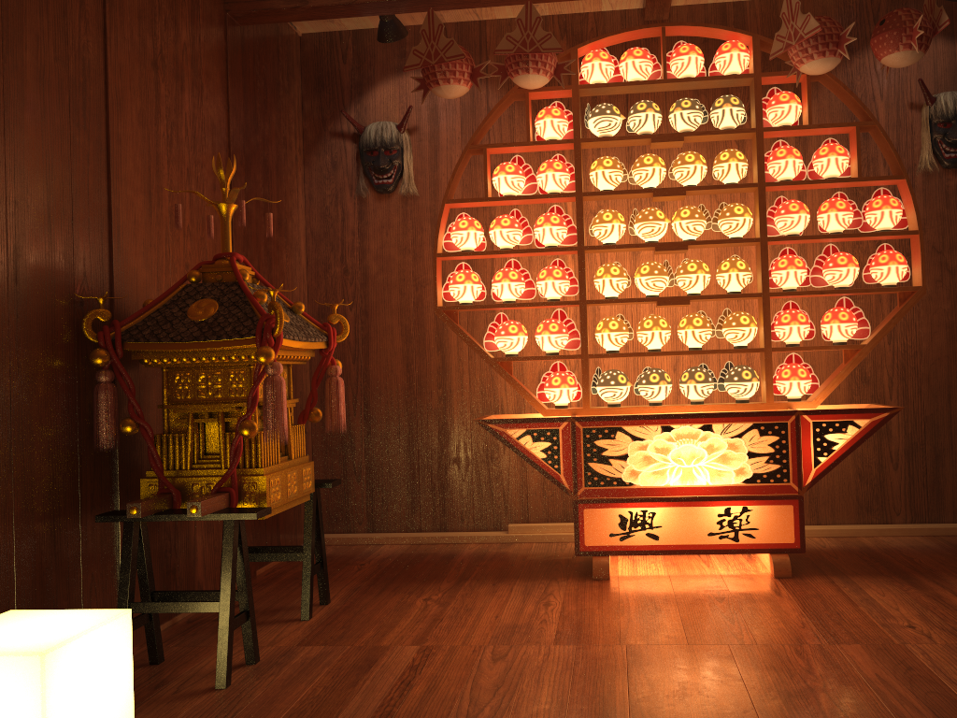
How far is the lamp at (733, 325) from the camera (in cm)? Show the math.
Edge pixels: (719, 317), (754, 337)
Actual span ≈ 16.5 cm
Span in pixels = √((754 − 719)² + (337 − 317)²) = 40 px
Focal length ≈ 830 px
Depth = focal length × actual span / span in pixels = 830 × 16.5 / 40 = 342.4 cm
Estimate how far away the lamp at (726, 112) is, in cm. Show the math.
Edge pixels: (709, 113), (746, 113)
Actual span ≈ 15.0 cm
Span in pixels = 746 − 709 = 37 px
Depth = focal length × actual span / span in pixels = 830 × 15.0 / 37 = 336.5 cm
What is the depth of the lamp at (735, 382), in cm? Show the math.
Edge pixels: (721, 370), (755, 393)
Actual span ≈ 16.7 cm
Span in pixels = √((755 − 721)² + (393 − 370)²) = 41 px
Depth = focal length × actual span / span in pixels = 830 × 16.7 / 41 = 338.1 cm
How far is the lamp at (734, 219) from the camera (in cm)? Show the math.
Edge pixels: (711, 219), (753, 219)
Actual span ≈ 17.2 cm
Span in pixels = 753 − 711 = 42 px
Depth = focal length × actual span / span in pixels = 830 × 17.2 / 42 = 339.9 cm
